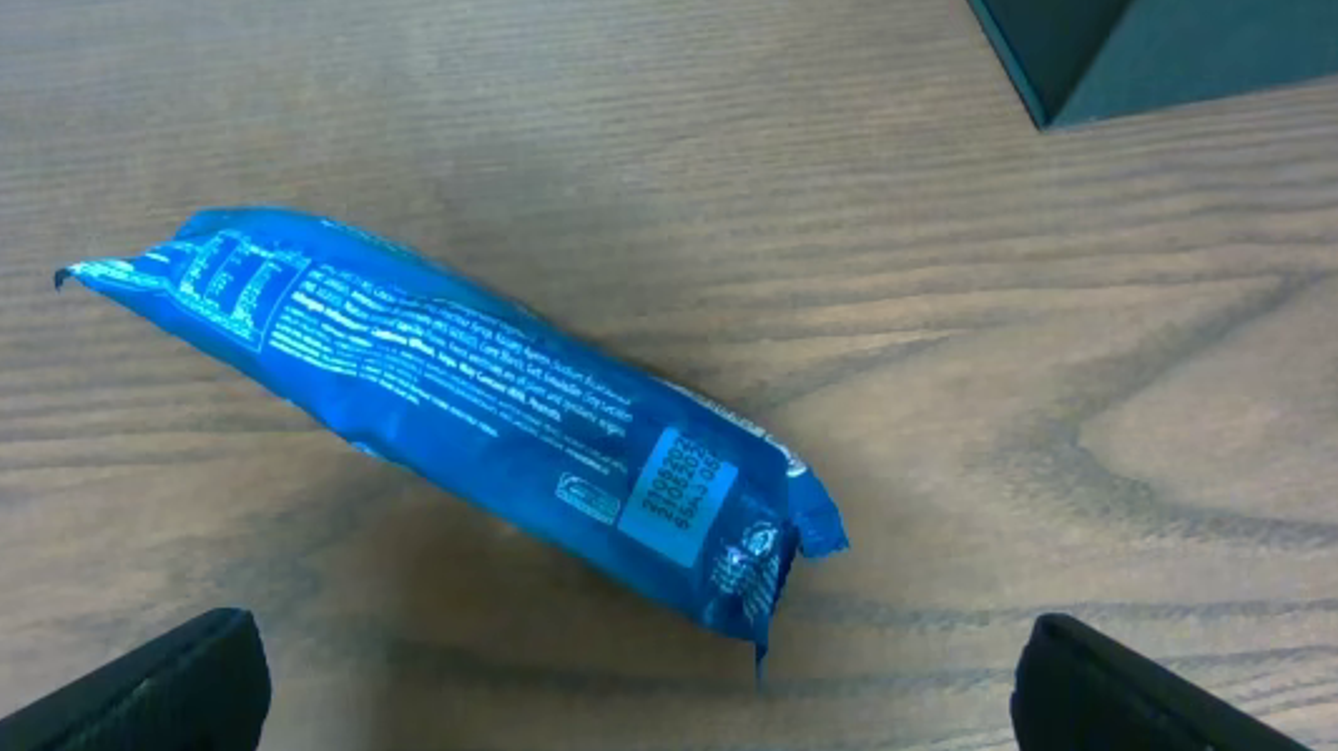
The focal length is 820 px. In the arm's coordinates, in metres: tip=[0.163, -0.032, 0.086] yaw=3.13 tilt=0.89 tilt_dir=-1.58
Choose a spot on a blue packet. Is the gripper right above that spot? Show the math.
Blue packet: pixel (613, 463)
Spot straight below the gripper: (627, 701)
Offset right in the image ≈ -0.004 m
Offset up in the image ≈ 0.044 m
Image right, in the arm's axes = (cos(yaw), sin(yaw)) = (cos(3.13), sin(3.13)) = (-1.000, 0.012)
Image up, in the arm's axes = (-sin(yaw), cos(yaw)) = (-0.012, -1.000)
Move = offset right × image right + offset up × image up = -0.004 × (-1.000, 0.012) + 0.044 × (-0.012, -1.000) = (0.003, -0.044) m
Goal = tip + move = (0.163, -0.032) + (0.003, -0.044) = (0.166, -0.076) m
Length of the move = √(0.003² + (-0.044)²) = 0.044 m
Lined up (within 0.02 m)? 0.044 ≥ 0.02, so no
